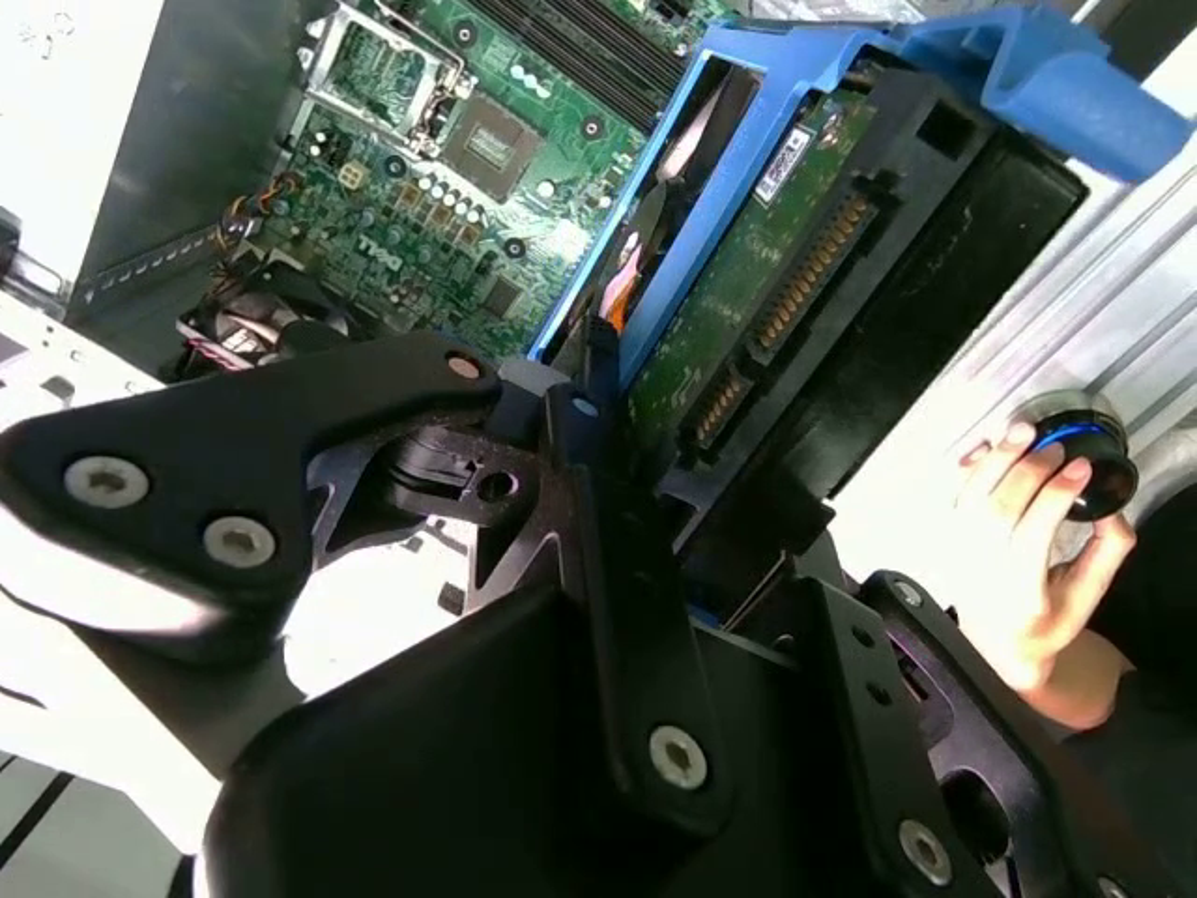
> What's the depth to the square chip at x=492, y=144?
around 378 millimeters
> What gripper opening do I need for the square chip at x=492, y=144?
around 39 millimeters
